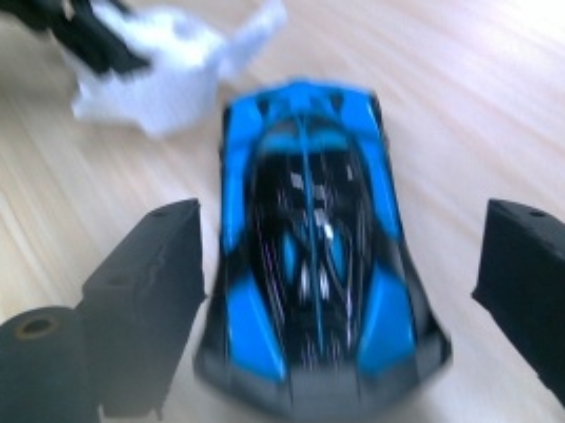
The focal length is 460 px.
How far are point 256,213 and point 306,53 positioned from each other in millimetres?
135

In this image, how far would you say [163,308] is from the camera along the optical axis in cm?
7.9

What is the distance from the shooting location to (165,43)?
0.21m

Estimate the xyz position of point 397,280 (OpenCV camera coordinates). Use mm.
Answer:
(34, 21, 136)

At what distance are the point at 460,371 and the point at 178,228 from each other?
0.11 meters

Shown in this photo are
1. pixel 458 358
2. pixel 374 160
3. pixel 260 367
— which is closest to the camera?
pixel 260 367

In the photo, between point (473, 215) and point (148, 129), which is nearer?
point (473, 215)

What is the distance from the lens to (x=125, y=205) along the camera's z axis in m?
0.20

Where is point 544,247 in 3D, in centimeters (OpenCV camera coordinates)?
(4.6, 0.6, 7.8)

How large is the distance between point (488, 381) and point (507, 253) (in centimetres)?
7.4

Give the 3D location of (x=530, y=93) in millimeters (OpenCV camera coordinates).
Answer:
(122, -58, 218)

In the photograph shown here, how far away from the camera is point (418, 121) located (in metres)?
0.21

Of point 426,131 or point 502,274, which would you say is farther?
point 426,131

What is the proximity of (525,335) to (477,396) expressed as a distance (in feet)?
0.23

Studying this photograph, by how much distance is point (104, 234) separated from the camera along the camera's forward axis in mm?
192

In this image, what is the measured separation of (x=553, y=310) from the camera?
0.249ft

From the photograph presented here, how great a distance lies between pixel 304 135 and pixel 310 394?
0.316 ft

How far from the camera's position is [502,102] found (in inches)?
8.54

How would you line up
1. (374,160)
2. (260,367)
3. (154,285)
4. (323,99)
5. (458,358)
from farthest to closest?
(323,99) → (374,160) → (458,358) → (260,367) → (154,285)

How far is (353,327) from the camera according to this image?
0.424ft

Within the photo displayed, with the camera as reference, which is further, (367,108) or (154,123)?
(154,123)

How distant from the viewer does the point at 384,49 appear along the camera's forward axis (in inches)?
9.78

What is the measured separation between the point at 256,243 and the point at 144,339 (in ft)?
0.26
